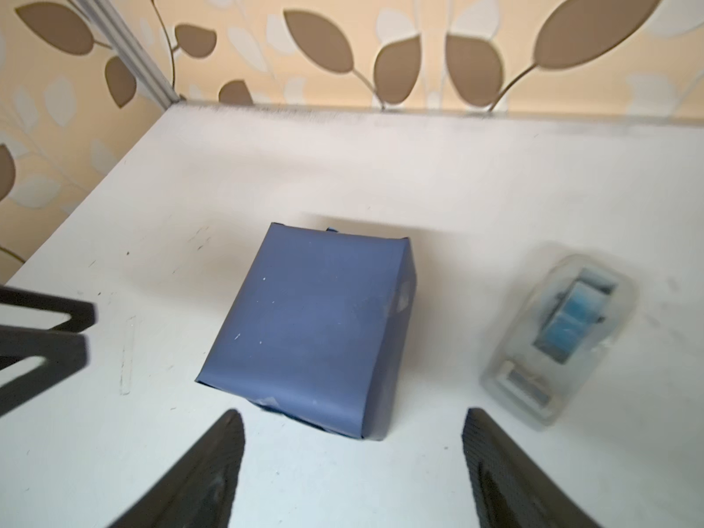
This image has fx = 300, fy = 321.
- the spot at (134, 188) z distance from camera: 20.0 in
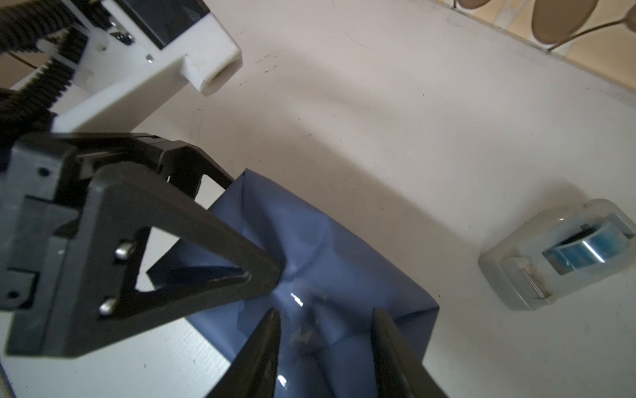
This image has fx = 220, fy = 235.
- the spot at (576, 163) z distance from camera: 10.4 in
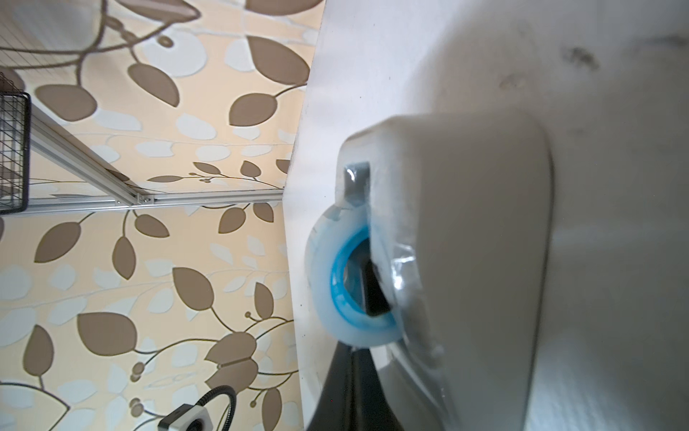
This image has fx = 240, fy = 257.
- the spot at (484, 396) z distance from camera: 2.9 in
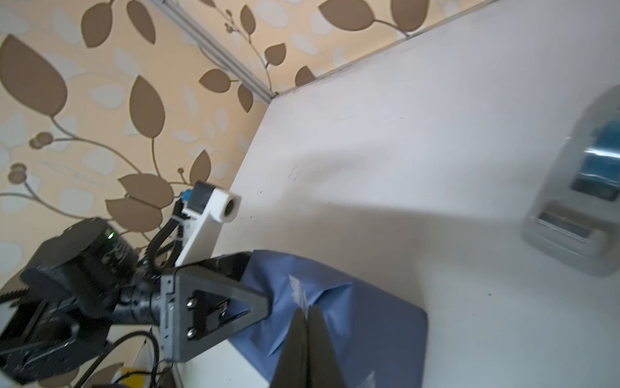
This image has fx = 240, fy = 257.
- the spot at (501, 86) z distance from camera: 10.6 in
